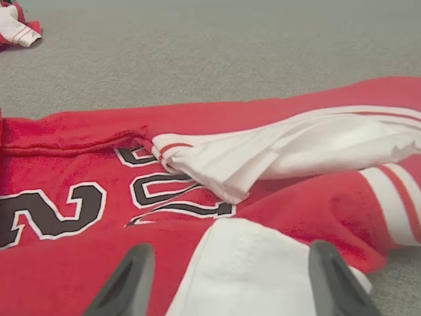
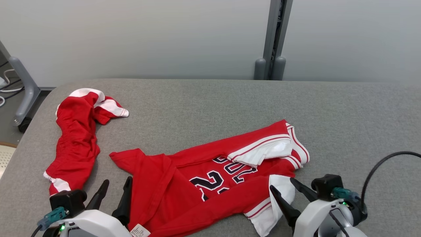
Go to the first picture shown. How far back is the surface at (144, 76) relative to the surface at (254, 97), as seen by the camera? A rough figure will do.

6 cm.

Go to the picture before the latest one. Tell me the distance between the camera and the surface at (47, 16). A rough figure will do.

53 cm.

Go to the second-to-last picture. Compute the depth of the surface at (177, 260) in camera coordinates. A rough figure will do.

14 cm.

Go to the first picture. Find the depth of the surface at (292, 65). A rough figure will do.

31 cm.

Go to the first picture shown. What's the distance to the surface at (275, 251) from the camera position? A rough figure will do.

12 cm.

